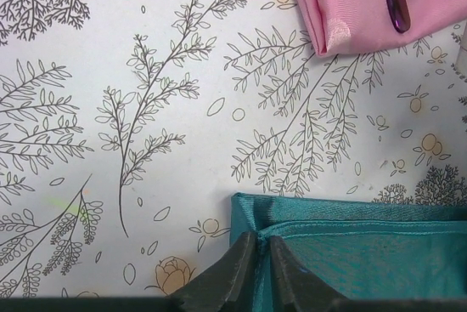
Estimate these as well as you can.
(1) How far are the pincers' tips from the cloth at (344,23)?
A) 108 millimeters B) 171 millimeters
Solution: A)
